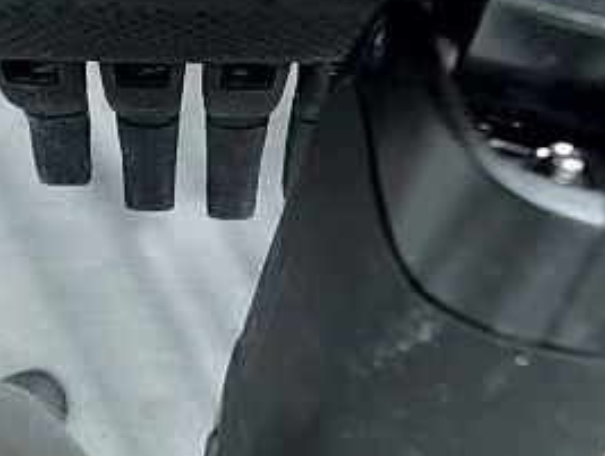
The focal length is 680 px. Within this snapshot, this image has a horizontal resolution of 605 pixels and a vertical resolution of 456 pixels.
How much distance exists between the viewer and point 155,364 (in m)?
0.58

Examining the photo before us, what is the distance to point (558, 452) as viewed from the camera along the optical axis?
69 millimetres

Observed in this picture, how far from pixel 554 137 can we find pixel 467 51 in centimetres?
1.1

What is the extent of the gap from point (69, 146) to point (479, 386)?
0.11m

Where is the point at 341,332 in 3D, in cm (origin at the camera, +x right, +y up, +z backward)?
(0.3, -1.0, -6.6)

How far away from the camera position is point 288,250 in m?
0.07

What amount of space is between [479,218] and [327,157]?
1.6 cm

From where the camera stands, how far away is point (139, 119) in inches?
5.73

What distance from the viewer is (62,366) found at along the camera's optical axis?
21.87 inches

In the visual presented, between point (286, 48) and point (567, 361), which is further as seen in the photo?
point (286, 48)

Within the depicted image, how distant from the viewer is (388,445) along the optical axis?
0.07 m

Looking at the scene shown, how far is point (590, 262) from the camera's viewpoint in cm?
5.7

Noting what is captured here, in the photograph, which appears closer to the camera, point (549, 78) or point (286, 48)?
point (549, 78)

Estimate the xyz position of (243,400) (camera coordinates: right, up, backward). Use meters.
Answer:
(-0.007, -0.020, -0.081)

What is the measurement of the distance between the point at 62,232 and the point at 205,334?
151 mm

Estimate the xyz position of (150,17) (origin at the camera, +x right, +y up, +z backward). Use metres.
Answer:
(-0.018, 0.026, -0.081)

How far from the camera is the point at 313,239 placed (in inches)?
2.66

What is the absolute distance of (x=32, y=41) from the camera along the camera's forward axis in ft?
0.28

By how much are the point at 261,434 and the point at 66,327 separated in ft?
1.72
